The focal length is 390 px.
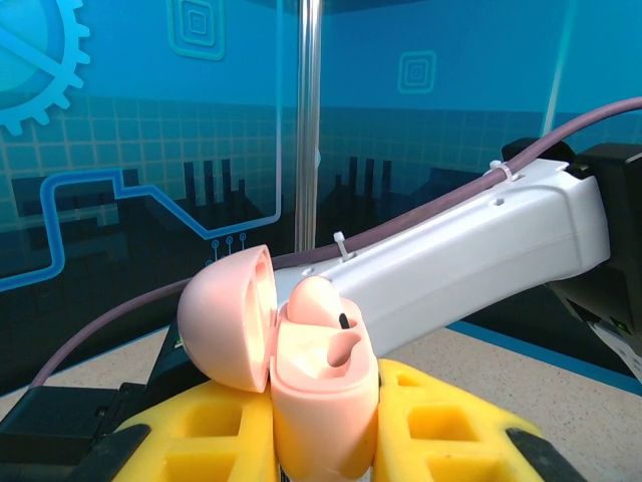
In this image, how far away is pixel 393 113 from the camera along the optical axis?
0.798m

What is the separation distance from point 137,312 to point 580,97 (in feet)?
2.696

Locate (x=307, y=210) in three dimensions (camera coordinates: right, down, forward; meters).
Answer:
(-0.033, -0.074, 0.967)

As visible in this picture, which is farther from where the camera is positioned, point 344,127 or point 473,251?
point 344,127

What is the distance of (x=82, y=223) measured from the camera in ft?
1.959

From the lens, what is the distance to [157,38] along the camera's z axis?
62.9 cm

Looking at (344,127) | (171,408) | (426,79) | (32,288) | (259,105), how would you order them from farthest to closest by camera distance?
(344,127), (259,105), (426,79), (32,288), (171,408)

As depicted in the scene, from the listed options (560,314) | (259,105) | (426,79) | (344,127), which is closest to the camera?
(560,314)

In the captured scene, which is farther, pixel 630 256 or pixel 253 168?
pixel 253 168

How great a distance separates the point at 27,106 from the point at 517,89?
29.09 inches

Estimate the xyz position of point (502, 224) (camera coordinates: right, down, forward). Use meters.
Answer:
(0.083, -0.007, 0.179)

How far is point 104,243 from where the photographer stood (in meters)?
0.630

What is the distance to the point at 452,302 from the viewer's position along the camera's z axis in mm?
184

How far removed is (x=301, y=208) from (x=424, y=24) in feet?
1.551

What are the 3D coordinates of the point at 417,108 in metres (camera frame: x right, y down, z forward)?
(0.190, -0.258, 0.765)

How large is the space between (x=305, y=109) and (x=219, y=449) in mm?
898

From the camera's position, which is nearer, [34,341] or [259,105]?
[34,341]

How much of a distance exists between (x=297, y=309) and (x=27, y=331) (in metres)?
0.646

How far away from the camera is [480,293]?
0.186 meters

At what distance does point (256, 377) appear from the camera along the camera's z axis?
0.247 ft

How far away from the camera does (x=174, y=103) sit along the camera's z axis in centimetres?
67.4

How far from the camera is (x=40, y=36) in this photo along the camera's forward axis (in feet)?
1.677

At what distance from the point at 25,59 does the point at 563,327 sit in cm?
92.0
